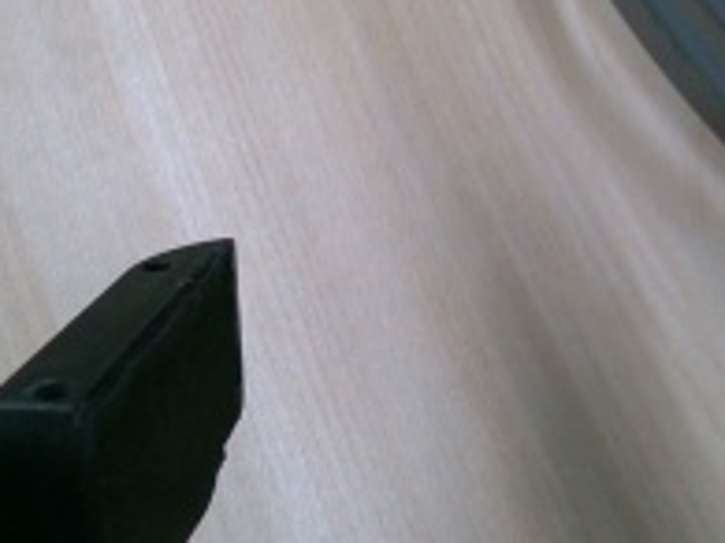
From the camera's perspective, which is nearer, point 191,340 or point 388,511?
point 191,340

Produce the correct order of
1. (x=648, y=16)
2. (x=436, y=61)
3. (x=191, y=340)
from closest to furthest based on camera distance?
(x=191, y=340) → (x=648, y=16) → (x=436, y=61)

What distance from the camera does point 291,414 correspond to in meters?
0.17

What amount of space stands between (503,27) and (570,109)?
2.1 cm

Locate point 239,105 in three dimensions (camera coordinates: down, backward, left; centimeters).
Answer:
(-3.4, -16.9, 2.5)

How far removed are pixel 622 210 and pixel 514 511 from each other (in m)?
0.06

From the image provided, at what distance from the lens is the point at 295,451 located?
0.540 ft

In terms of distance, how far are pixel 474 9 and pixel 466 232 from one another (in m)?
0.04

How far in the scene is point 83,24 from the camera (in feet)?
0.58

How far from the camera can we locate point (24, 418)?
6.7 centimetres

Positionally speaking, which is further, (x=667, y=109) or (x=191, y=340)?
(x=667, y=109)

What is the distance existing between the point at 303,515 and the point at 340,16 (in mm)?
100

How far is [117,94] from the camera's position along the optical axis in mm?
175

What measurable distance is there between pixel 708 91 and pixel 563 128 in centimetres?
2.8

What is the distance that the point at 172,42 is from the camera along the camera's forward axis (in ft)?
0.56

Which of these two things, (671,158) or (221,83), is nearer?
(671,158)

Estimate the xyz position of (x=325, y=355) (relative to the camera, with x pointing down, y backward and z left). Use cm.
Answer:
(1.6, -16.4, 0.7)

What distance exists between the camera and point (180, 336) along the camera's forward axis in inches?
3.30

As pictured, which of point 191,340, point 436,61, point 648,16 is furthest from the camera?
point 436,61

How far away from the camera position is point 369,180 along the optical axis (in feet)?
0.53

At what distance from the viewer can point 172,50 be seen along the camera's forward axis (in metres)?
0.17

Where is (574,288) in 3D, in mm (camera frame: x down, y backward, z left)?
(3, -153, -41)
